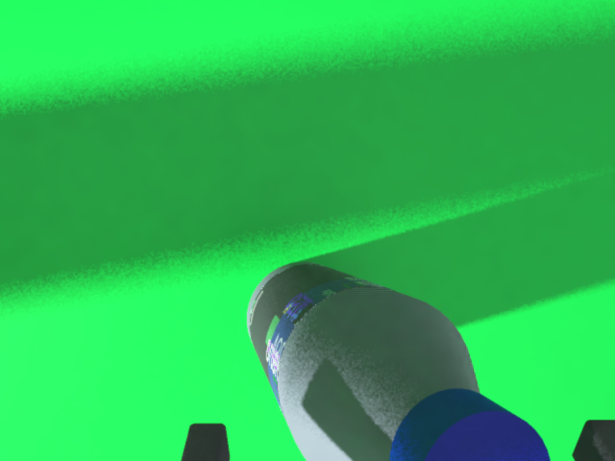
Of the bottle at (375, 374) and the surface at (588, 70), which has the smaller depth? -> the bottle at (375, 374)
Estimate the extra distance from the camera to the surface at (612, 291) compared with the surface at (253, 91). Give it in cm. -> roughly 5.4 cm
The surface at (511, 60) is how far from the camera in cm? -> roughly 28.6 cm
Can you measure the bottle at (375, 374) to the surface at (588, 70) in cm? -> roughly 27.7 cm
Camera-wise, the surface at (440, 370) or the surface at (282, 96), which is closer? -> the surface at (440, 370)
